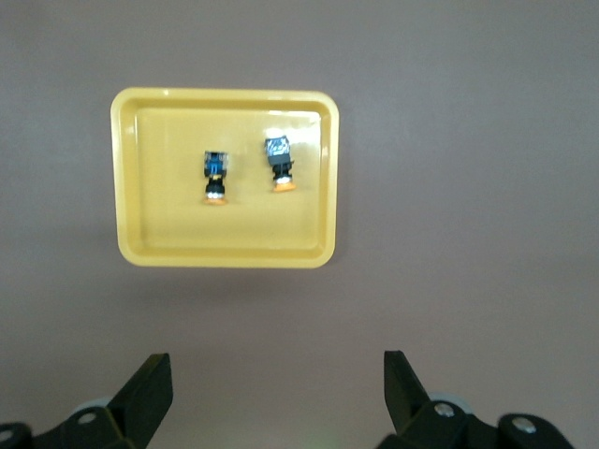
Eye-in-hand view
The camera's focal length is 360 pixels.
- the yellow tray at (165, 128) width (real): 33 cm
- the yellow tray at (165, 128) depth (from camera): 55 cm
